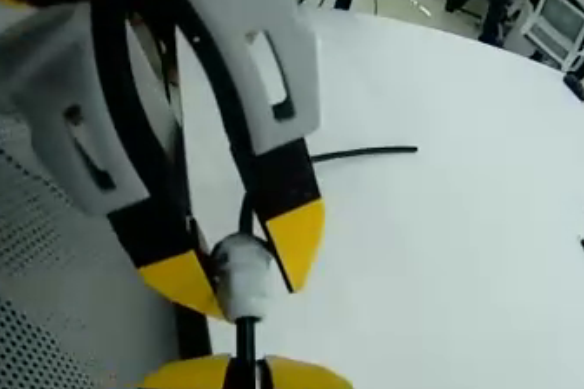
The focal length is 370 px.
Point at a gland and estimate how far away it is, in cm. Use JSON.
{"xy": [244, 276], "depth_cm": 11.1}
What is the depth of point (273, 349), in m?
0.22
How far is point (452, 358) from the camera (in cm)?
22.9
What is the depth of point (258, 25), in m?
0.09
